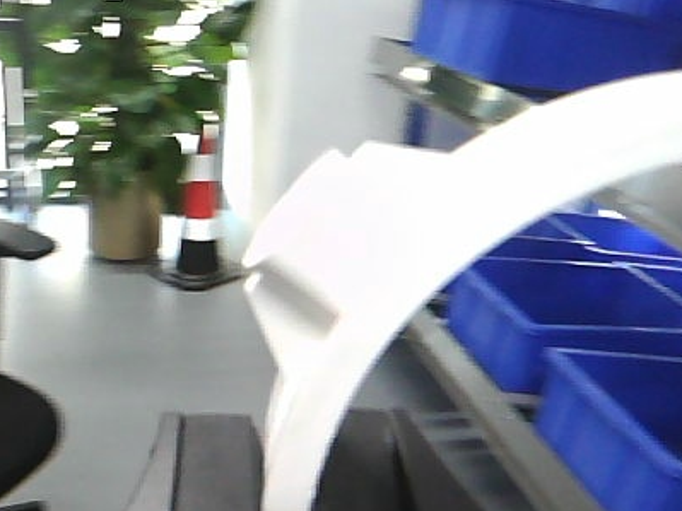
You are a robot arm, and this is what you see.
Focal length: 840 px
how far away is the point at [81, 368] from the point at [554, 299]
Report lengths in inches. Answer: 47.2 in
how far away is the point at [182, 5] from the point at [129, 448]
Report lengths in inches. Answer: 53.1 in
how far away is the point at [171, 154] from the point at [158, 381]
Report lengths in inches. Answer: 31.3 in
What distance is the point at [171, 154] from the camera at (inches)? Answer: 103.8 in
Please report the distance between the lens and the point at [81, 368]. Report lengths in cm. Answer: 220.4 cm
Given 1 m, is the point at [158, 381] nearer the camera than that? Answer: nope
